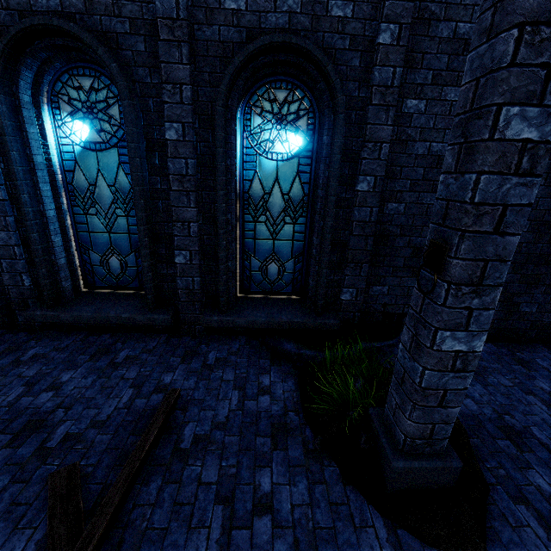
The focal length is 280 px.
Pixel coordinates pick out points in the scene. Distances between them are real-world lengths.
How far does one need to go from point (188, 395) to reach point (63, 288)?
3.10 m

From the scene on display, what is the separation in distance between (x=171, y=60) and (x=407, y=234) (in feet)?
14.7

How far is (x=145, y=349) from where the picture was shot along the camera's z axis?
4867 mm

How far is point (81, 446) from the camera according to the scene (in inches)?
123

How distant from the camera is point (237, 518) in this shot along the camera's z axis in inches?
100

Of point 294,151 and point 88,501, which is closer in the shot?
point 88,501

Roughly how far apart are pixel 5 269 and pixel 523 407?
853cm

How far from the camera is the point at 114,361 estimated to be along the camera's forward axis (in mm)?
4527

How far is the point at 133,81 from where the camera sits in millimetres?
3926

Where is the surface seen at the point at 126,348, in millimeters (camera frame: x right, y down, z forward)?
(-2637, 1284, 4863)

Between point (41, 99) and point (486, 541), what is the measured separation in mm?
7693

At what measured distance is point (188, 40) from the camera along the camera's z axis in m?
3.73

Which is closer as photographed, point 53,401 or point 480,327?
point 480,327

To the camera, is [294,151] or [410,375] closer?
[410,375]

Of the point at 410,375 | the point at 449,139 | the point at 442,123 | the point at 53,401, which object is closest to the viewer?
the point at 449,139

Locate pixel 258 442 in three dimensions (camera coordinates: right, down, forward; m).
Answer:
(-0.20, 1.99, 3.28)

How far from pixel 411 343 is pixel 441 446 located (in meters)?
1.09

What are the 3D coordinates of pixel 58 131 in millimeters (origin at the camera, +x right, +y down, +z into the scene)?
(-3517, -2333, 4457)

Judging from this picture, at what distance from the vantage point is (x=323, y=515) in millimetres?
2607

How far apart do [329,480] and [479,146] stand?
3301 mm

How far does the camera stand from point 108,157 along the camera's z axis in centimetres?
461

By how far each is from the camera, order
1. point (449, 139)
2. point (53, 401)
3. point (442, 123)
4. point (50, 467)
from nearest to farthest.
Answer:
point (449, 139), point (50, 467), point (53, 401), point (442, 123)

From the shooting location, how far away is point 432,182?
4.52 meters
